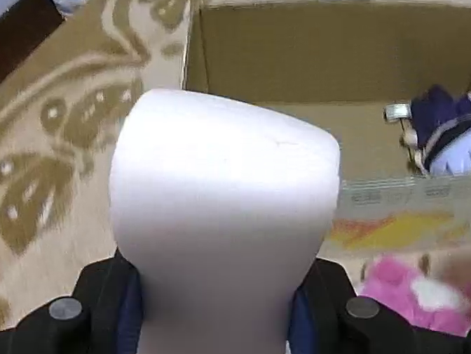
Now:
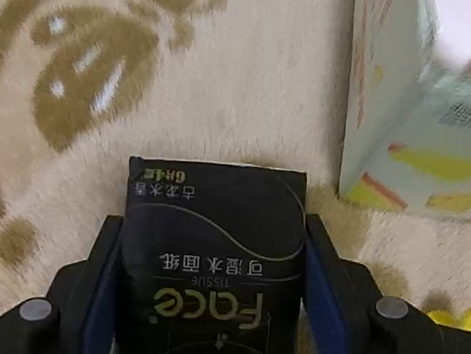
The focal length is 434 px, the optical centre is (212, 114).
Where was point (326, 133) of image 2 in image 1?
hidden
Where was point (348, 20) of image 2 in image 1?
hidden
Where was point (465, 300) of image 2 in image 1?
hidden
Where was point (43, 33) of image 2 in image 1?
out of view
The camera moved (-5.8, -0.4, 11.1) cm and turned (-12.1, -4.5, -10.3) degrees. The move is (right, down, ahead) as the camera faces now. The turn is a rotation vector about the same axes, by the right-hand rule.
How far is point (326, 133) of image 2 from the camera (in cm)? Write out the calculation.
Match in image 1: hidden, so can't triangulate
Depth by eye ≈ 20.8 cm
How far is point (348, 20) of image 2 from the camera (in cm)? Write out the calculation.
Match in image 1: hidden, so can't triangulate
Depth by eye ≈ 24.2 cm
